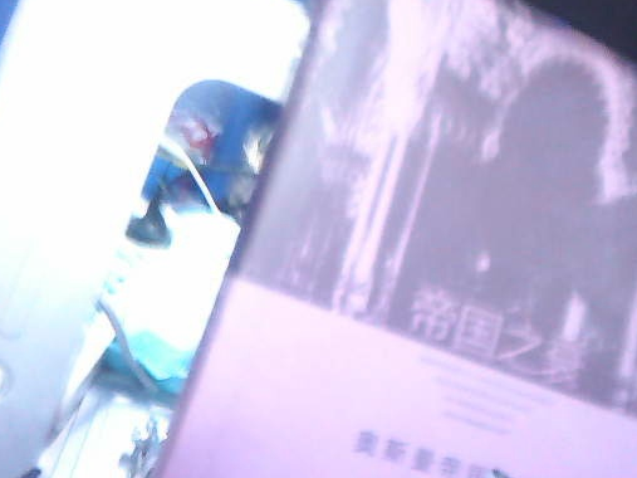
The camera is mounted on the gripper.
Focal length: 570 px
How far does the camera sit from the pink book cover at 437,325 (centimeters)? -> 15.3 centimeters
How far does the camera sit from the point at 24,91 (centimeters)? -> 16.3 centimeters
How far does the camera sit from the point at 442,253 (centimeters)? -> 15.4 centimeters
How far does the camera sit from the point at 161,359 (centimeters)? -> 35.6 centimeters
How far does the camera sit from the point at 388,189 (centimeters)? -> 15.0 centimeters
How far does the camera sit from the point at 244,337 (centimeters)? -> 14.1 centimeters
